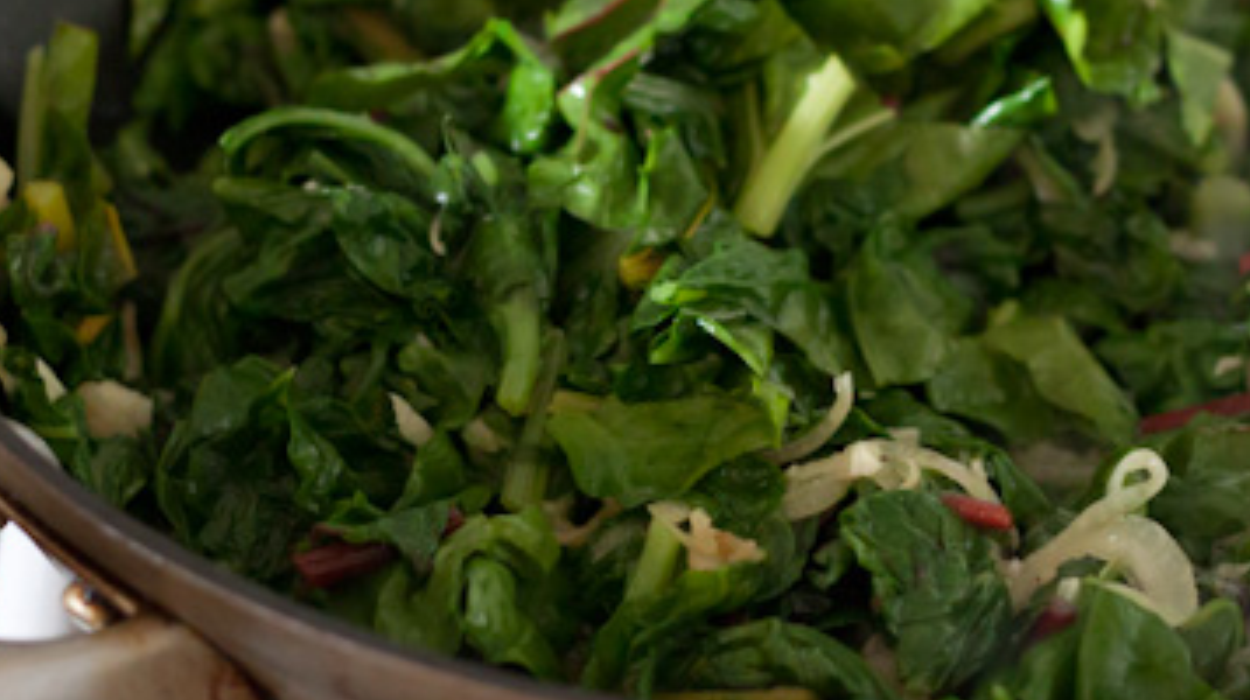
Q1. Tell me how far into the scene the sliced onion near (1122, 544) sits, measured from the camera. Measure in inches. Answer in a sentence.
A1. The sliced onion near (1122, 544) appears at a camera distance of 16.8 inches.

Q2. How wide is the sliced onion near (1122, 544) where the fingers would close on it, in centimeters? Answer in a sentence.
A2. For the sliced onion near (1122, 544), the width is 2.2 centimeters.

